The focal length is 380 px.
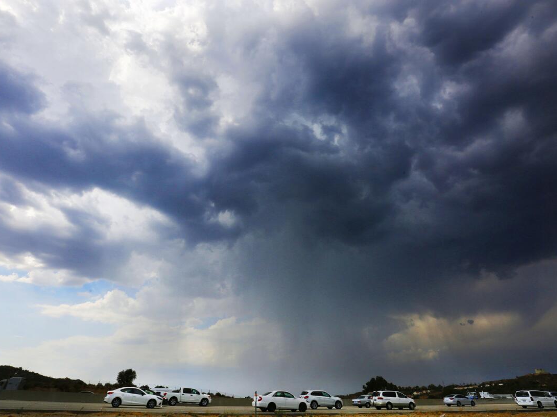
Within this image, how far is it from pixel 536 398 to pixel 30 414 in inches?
1959

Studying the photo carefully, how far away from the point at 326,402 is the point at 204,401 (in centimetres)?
1436

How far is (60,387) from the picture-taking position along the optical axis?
74670mm

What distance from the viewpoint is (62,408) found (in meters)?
31.3

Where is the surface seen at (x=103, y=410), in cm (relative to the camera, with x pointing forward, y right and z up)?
(3011, -1422, -1636)

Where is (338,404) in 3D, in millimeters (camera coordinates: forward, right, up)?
(41974, 6514, -21642)

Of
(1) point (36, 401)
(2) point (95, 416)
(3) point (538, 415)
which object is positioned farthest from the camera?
(1) point (36, 401)

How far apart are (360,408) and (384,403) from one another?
13.7 feet

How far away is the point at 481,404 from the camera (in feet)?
197

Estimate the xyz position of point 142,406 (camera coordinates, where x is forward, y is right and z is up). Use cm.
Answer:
(3635, -1329, -1931)

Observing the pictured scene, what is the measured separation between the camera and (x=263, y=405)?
34.3 m

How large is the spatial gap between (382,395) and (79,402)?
34.1m

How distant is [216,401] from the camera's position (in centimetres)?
4760

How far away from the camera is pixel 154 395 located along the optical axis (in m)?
35.7

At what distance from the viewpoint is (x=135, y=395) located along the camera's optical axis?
1372 inches

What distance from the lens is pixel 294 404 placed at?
35.6 meters

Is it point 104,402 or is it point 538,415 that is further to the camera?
point 104,402

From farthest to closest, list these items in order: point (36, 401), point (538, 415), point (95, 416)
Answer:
point (36, 401), point (538, 415), point (95, 416)

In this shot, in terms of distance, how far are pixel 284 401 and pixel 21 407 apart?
22.3 metres

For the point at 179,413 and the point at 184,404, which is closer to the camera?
the point at 179,413

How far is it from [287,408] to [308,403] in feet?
14.3

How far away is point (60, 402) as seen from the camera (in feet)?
134

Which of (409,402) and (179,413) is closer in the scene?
(179,413)
